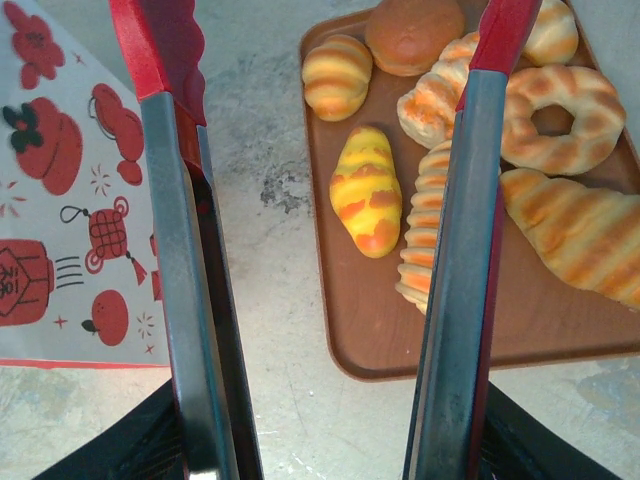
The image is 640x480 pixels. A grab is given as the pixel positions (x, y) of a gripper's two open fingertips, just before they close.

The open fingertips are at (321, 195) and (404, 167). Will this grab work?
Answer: Yes

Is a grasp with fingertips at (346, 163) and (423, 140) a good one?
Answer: No

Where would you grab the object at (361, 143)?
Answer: [[332, 226], [406, 164]]

